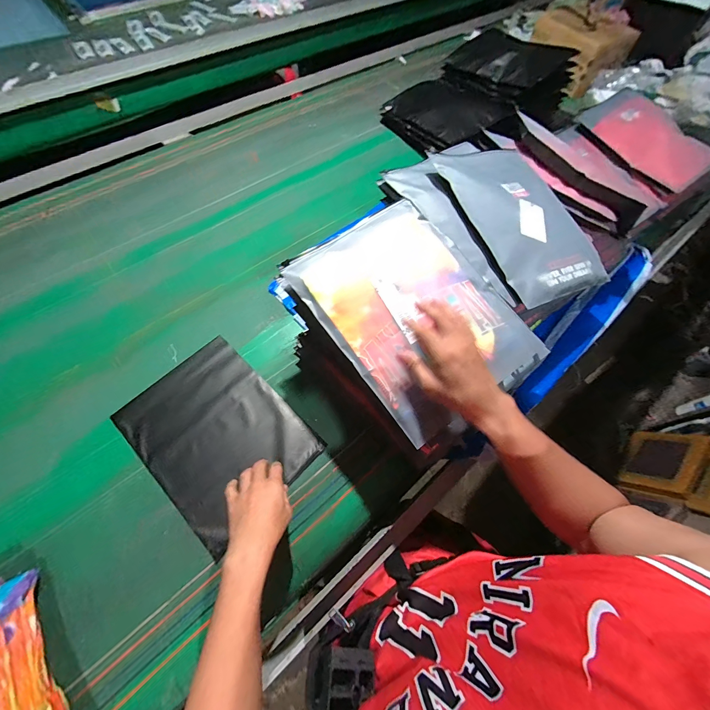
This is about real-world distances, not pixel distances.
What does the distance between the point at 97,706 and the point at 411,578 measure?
453 mm

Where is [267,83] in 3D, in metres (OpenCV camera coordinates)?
(-0.446, -1.382, 1.630)

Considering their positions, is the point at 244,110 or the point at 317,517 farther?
the point at 244,110

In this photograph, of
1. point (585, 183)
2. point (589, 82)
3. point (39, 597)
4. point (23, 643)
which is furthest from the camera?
point (589, 82)

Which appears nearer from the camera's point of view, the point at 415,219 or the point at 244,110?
the point at 415,219

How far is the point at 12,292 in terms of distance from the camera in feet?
2.511

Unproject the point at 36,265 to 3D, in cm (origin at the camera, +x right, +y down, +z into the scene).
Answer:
(-79.5, -22.3, 79.9)

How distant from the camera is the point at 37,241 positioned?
2.701ft

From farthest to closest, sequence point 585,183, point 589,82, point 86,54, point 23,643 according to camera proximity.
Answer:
point 86,54
point 589,82
point 585,183
point 23,643

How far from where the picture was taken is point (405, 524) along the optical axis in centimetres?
55.5

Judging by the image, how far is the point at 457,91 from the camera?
104.9 centimetres

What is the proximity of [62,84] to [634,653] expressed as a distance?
204.8cm

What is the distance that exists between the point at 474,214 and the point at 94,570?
2.769 feet

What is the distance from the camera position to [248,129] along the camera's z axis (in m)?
1.109

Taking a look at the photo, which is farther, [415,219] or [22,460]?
[22,460]

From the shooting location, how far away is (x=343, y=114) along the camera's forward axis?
43.63 inches

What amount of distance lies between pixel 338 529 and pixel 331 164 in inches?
41.45

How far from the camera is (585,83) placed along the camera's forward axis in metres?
1.146

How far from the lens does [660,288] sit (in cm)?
200.0

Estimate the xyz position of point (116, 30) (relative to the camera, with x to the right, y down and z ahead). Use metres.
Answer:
(-1.011, -1.373, 1.354)

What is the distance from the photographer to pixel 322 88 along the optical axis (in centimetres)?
120.1

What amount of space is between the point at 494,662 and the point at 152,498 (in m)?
0.559

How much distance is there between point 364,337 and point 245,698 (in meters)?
0.411
